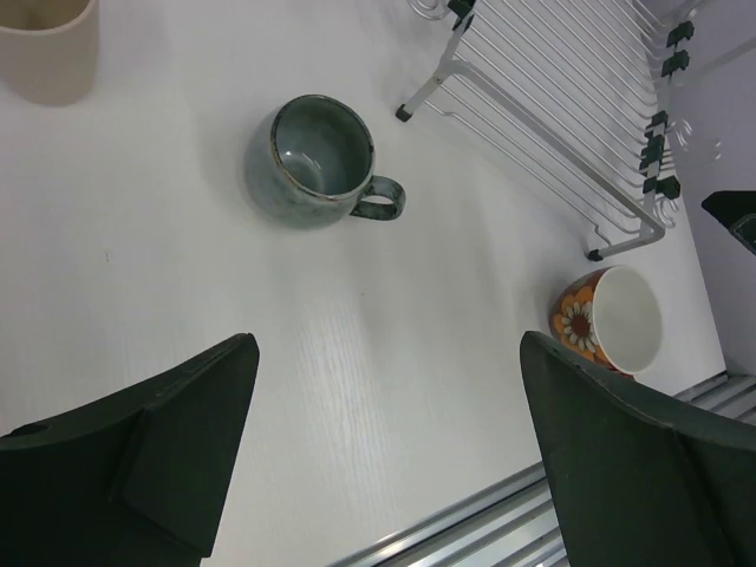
(1) If the camera wanted to lean toward the beige tumbler, which way would it lean, right or left?
Solution: left
(2) If a flash went off at the camera, which object would its light reach first, the beige tumbler or the breakable grey mug?
Solution: the beige tumbler
(3) If you reflected this image in a mirror held along its bottom edge, would the reflection show the breakable grey mug to the left or right of the beige tumbler?
Solution: right
(4) Cropping in from just one edge, from which edge, bottom or top, would the breakable grey mug survive longer than the beige tumbler?
Solution: top
(5) If a lamp at the camera lit two equally pale objects, which would get less light, the beige tumbler or the breakable grey mug?
Solution: the breakable grey mug
